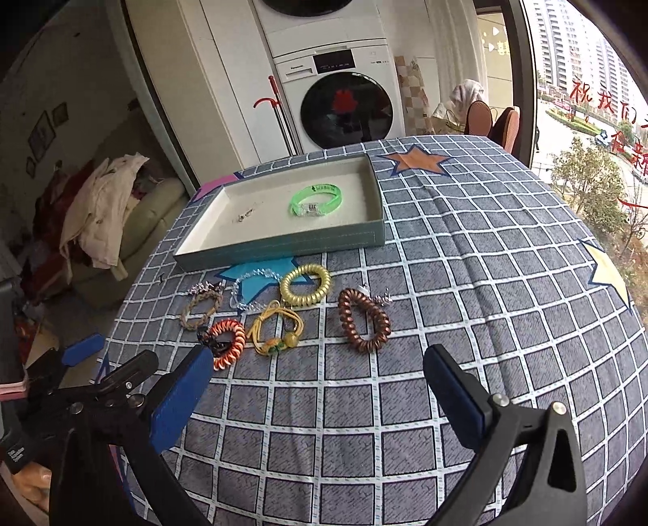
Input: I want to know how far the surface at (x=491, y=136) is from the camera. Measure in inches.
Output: 25.6 in
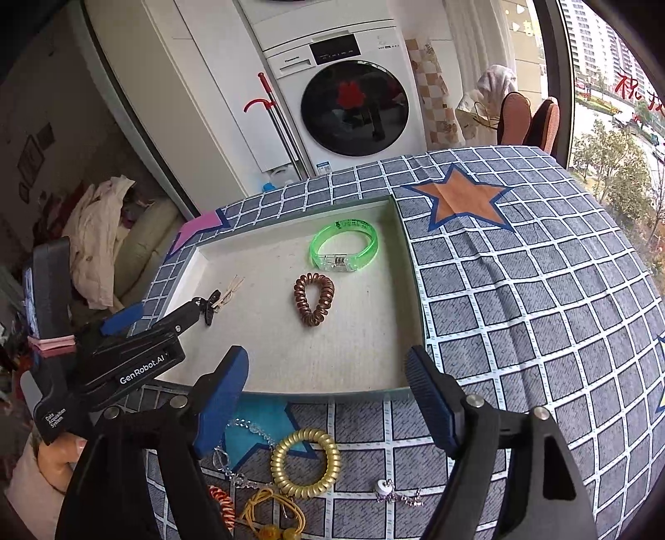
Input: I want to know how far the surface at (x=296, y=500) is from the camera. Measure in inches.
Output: 5.5 in
